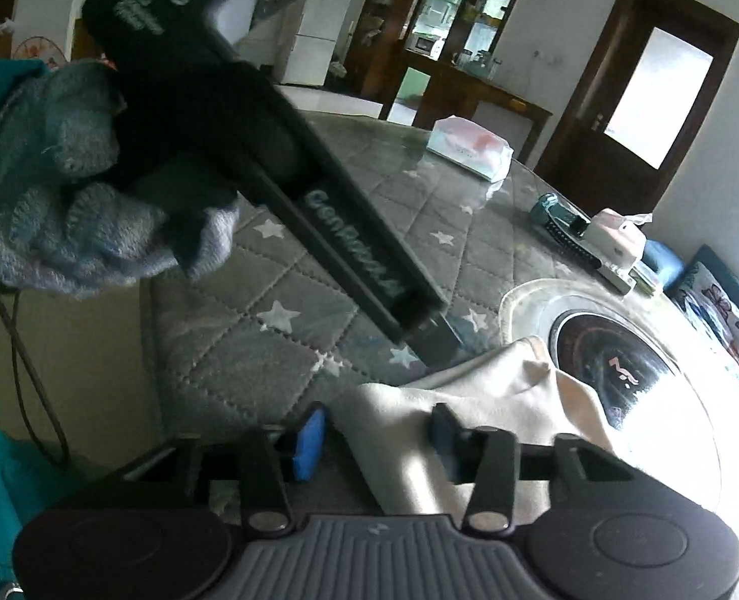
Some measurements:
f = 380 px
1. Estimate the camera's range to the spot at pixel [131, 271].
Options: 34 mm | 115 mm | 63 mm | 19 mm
115 mm
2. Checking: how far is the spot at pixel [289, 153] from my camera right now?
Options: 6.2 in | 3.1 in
3.1 in
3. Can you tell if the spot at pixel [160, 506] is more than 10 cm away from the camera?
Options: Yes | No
No
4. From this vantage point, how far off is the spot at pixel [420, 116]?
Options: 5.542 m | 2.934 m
2.934 m
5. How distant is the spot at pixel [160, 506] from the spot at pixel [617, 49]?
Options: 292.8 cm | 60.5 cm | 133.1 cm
292.8 cm
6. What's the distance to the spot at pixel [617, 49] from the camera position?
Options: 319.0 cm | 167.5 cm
167.5 cm
